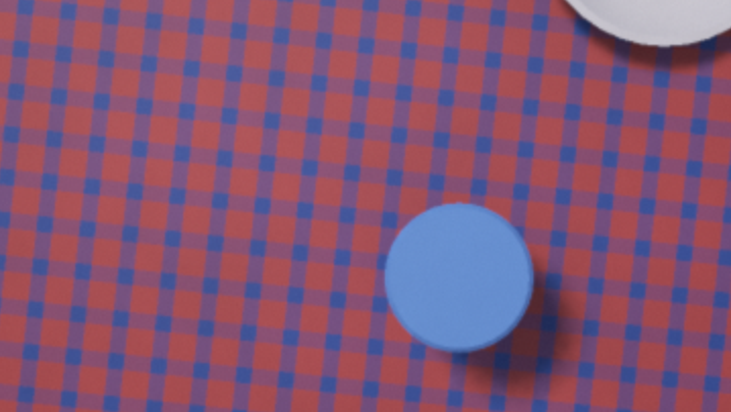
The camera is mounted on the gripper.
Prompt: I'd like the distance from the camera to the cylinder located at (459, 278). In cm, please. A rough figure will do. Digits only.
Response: 30

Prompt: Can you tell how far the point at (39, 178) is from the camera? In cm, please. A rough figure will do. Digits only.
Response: 37

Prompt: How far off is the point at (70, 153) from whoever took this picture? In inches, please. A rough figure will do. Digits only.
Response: 15

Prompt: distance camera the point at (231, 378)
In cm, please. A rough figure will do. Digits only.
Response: 37

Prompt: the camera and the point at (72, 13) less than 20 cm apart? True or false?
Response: false

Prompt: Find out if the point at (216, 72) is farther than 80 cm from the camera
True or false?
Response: false

